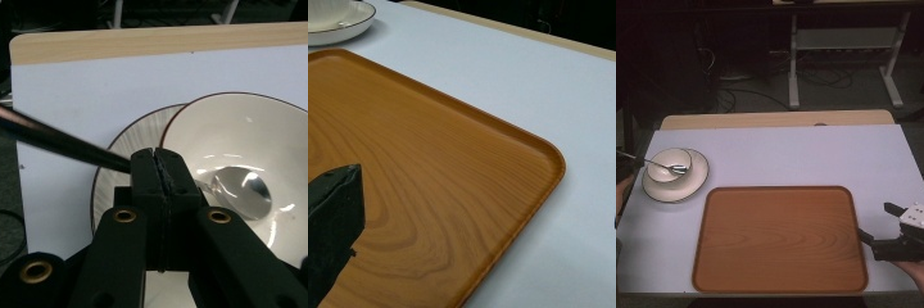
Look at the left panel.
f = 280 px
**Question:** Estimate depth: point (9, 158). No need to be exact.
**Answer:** Point (9, 158) sits about 94 cm away.

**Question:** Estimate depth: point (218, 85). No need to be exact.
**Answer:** Point (218, 85) sits about 30 cm away.

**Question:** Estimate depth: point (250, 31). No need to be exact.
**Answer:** Point (250, 31) sits about 44 cm away.

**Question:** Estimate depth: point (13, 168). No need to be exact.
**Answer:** Point (13, 168) sits about 92 cm away.

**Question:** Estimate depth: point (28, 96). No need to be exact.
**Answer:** Point (28, 96) sits about 24 cm away.

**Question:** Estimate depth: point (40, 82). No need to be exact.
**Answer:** Point (40, 82) sits about 25 cm away.

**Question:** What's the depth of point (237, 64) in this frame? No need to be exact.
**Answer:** Depth: 34 cm.

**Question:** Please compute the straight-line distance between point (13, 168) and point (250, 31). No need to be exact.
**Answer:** The distance is about 83 cm.

